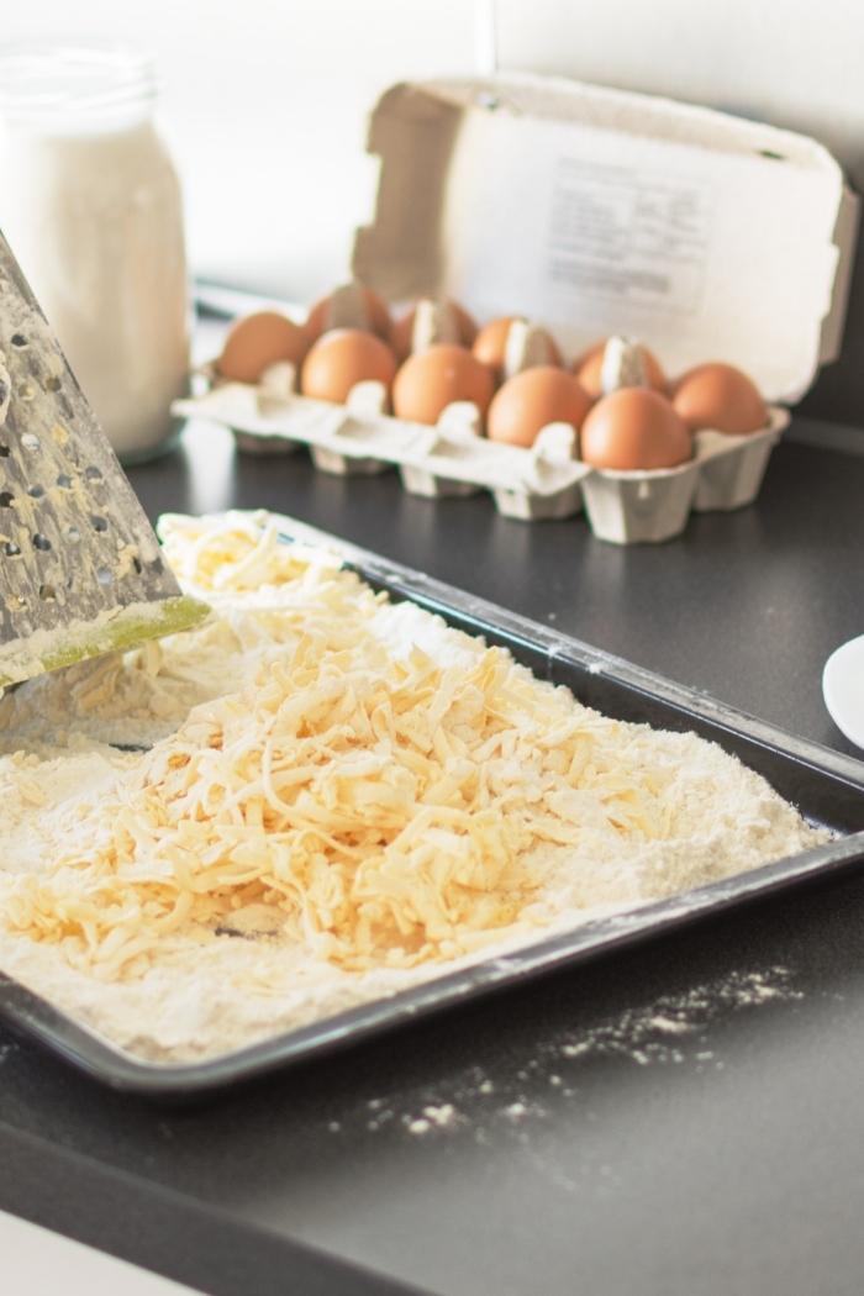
The open egg carton at [585, 277] appears at a camera distance of 1175 mm.
The egg carton at [483, 458] is at a depth of 1084 mm.
Looking through the camera, the spot at pixel [114, 126] is about 1095 mm away.
The depth of the brown egg at [633, 432] is 1045 mm.
The open egg carton at [585, 277] and the egg carton at [483, 458] sit about 133 mm from each other.
As the crow flies, the spot at pixel [114, 126] to the brown egg at [633, 432] is 248 mm.
The spot at pixel [660, 754] is at a depth of 864 mm.
Between the spot at pixel [469, 498] and the spot at pixel [660, 754], the distance is 276 mm.
